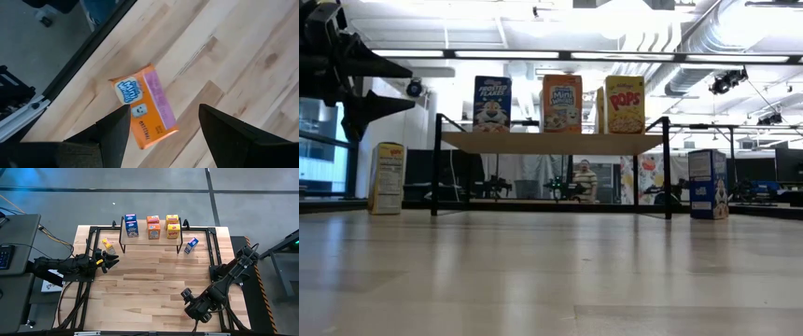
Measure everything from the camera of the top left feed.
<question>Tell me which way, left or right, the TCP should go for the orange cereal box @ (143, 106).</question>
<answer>left</answer>
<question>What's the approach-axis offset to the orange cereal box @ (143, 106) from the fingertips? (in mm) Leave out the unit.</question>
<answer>26</answer>
